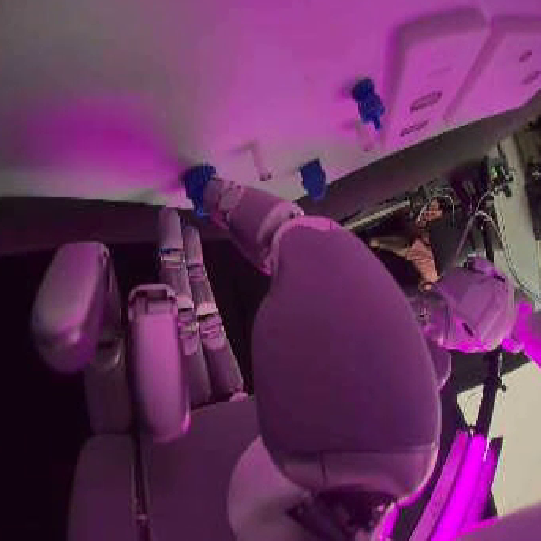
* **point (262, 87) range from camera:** 7.9 cm
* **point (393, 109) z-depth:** 11.1 cm
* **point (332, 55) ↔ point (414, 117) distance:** 9.6 cm
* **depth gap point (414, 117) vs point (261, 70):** 5.3 cm
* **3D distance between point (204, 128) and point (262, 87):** 3.1 cm
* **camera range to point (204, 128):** 8.9 cm
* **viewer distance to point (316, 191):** 17.3 cm
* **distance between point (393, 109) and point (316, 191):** 8.1 cm
